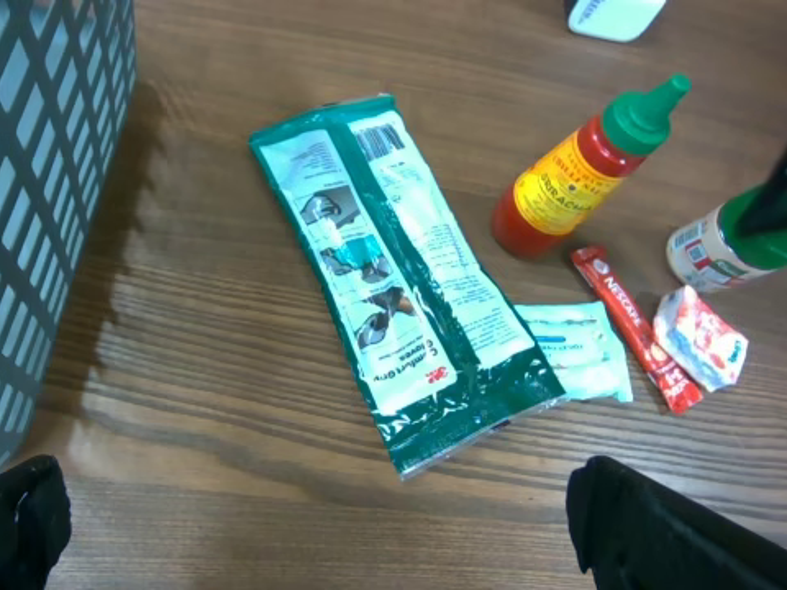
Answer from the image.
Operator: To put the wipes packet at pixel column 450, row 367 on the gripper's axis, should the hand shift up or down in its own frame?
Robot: Down.
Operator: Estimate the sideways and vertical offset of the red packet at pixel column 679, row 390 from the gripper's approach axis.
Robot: Right by 286 millimeters, down by 186 millimeters.
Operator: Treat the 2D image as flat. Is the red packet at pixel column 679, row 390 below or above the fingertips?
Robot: Above.
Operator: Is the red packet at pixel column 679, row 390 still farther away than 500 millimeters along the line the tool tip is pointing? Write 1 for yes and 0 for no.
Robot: 0
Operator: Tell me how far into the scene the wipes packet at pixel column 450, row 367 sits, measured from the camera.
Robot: 376 millimeters.
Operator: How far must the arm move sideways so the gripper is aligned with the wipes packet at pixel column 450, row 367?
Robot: Right by 87 millimeters.
